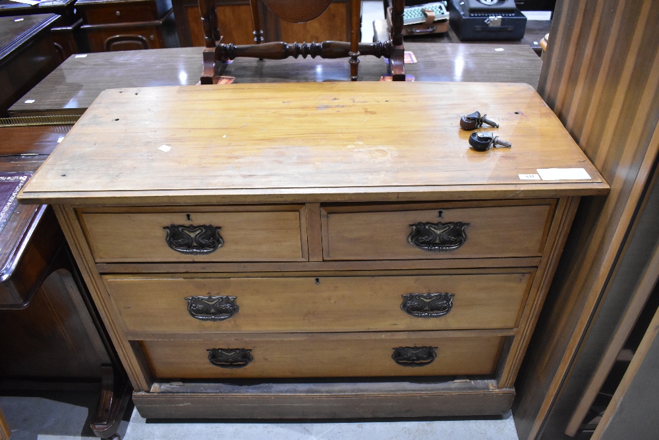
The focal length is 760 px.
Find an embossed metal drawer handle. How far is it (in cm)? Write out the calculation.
Position in the image: (438, 235)
Endpoints: (407, 237), (466, 235)
Size in pixels = √((466 − 407)² + (237 − 235)²) = 59 px
Physical size ≈ 11.5 cm
Depth = focal length × physical size ÷ size in pixels = 760 × 11.5 ÷ 59 = 148.1 cm
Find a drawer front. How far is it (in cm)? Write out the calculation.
Position in the image: (317, 304)
Endpoints: (116, 304), (525, 297)
Size in pixels = √((525 − 116)² + (304 − 297)²) = 409 px
Physical size ≈ 87.4 cm
Depth = focal length × physical size ÷ size in pixels = 760 × 87.4 ÷ 409 = 162.4 cm
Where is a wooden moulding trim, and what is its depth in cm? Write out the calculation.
Position in the image: (315, 194)
Endpoints: (18, 198), (607, 190)
Size in pixels = √((607 − 18)² + (198 − 190)²) = 589 px
Physical size ≈ 108.0 cm
Depth = focal length × physical size ÷ size in pixels = 760 × 108.0 ÷ 589 = 139.4 cm
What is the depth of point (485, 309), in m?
1.64
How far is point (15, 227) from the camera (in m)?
1.52
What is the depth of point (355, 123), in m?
1.60
